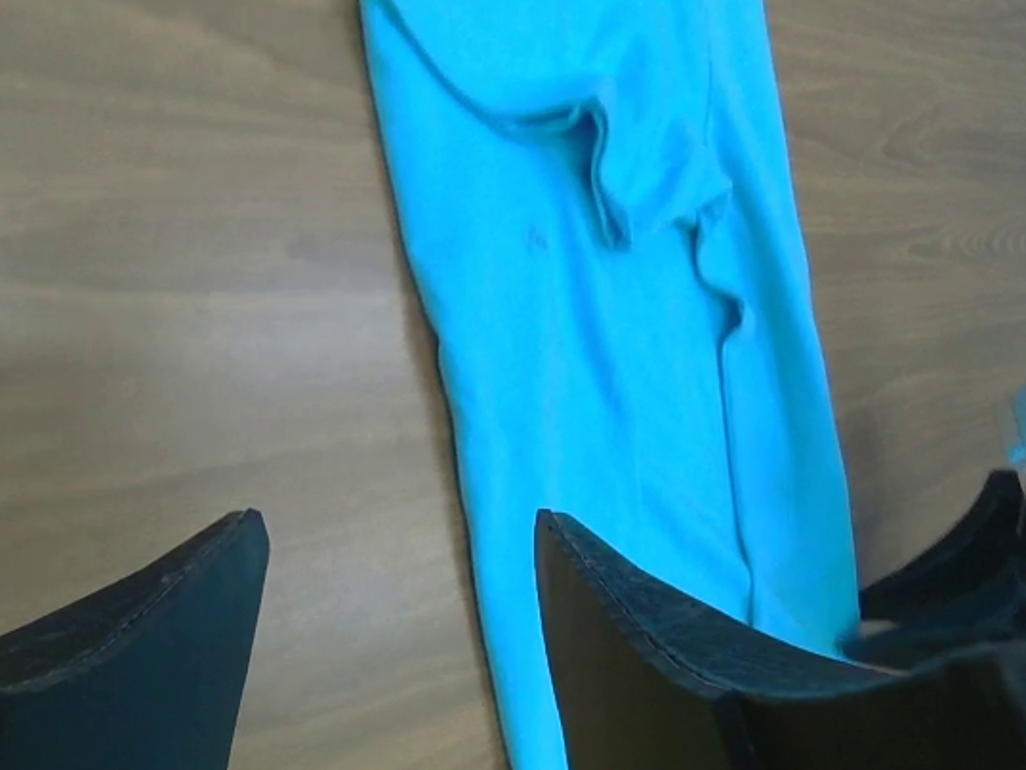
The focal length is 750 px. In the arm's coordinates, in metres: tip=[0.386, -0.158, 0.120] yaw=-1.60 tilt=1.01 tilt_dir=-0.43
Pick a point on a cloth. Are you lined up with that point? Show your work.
Cloth: pixel (582, 126)
Spot straight below the gripper: (237, 495)
Gap right in the picture ≈ 0.139 m
Gap up in the picture ≈ 0.145 m
Picture right, in the arm's axes = (cos(yaw), sin(yaw)) = (cos(-1.60), sin(-1.60)) = (-0.029, -1.000)
Picture up, in the arm's axes = (-sin(yaw), cos(yaw)) = (1.000, -0.029)
Move = gap right * picture right + gap up * picture up = 0.139 * (-0.029, -1.000) + 0.145 * (1.000, -0.029) = (0.141, -0.143) m
Target = tip + move = (0.386, -0.158) + (0.141, -0.143) = (0.527, -0.301) m
Distance to move = sqrt(0.141^2 + (-0.143)^2) = 0.201 m
Lined up (within 0.02 m)? 0.201 >= 0.02, so no
